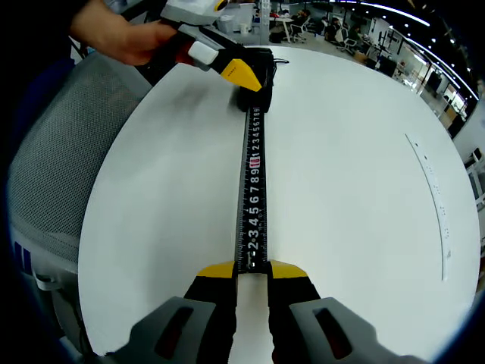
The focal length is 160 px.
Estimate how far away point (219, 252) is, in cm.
13.2
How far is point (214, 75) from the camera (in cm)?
28.6
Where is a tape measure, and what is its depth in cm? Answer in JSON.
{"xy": [251, 239], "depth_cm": 11.8}
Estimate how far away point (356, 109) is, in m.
0.22
